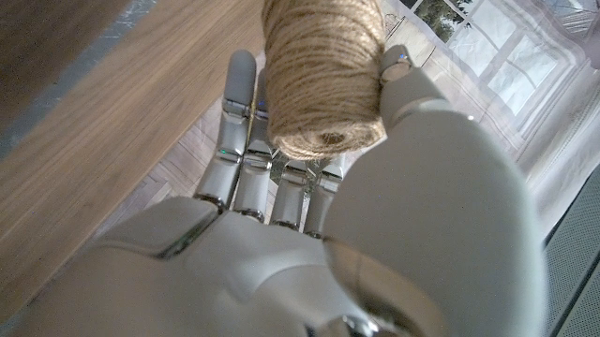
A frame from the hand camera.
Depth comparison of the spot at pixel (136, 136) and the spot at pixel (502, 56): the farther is the spot at pixel (502, 56).
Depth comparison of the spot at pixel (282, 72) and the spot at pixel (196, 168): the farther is the spot at pixel (196, 168).
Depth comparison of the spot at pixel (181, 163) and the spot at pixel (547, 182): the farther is the spot at pixel (547, 182).
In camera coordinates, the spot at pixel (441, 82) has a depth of 20.7 in.
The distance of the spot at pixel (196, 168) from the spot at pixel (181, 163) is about 1.3 in.
